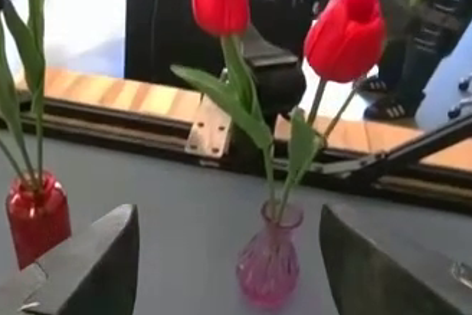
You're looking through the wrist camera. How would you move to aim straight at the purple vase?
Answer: right by 60 millimeters and down by 188 millimeters
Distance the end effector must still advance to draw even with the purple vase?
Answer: 264 millimeters
